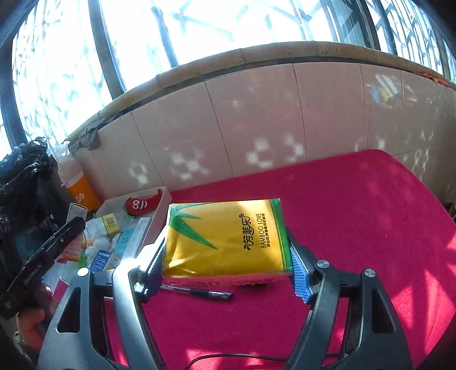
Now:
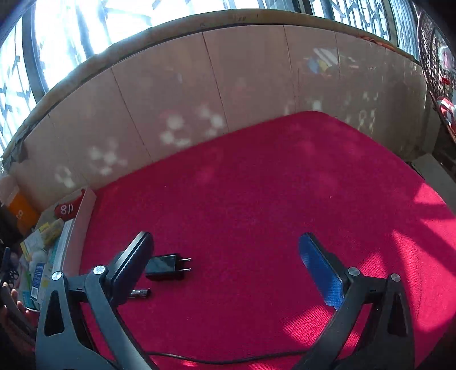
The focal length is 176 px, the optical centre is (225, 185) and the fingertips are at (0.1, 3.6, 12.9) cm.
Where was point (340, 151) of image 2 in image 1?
[397, 193]
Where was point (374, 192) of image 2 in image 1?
[417, 235]
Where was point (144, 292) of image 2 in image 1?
[227, 295]
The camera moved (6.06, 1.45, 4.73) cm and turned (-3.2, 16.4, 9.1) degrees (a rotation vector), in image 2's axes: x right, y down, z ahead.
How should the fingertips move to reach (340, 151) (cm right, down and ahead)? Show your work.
In image 1: (397, 193)
Lens distortion: too large to triangulate
Depth ~ 26.5 cm
Right of the camera ~ 20.8 cm
Down from the camera ~ -6.3 cm
Offset = (right, down, depth) - fingertips = (20.8, -6.3, 26.5) - (0.1, 3.6, 12.9) = (20.7, -9.9, 13.6) cm
Between the fingers? no
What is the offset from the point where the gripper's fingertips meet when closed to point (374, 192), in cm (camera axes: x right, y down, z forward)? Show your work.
In image 1: (417, 235)
Lens distortion: too large to triangulate
Depth ~ 18.6 cm
Right of the camera ~ 21.4 cm
Down from the camera ~ 1.0 cm
Offset = (right, down, depth) - fingertips = (21.4, 1.0, 18.6) - (0.1, 3.6, 12.9) = (21.3, -2.6, 5.7) cm
Between the fingers? no
